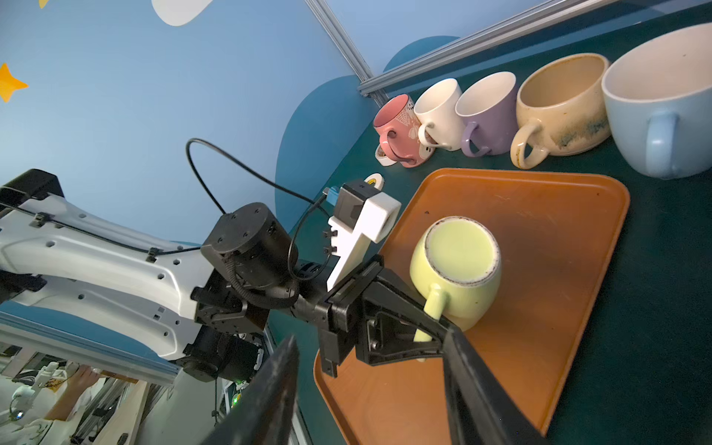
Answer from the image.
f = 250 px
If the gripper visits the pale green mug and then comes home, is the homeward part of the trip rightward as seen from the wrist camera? No.
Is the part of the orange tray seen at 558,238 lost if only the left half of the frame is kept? Yes.
